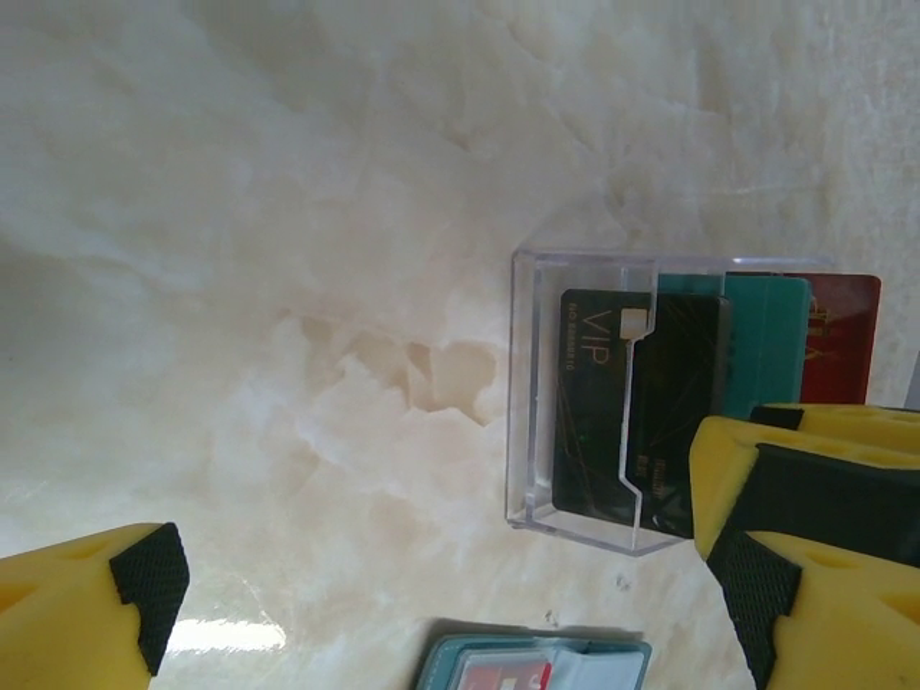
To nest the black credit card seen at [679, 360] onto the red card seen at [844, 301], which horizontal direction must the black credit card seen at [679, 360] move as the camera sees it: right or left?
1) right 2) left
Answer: 1
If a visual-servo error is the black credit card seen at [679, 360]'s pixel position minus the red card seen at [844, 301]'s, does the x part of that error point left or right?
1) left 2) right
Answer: 1
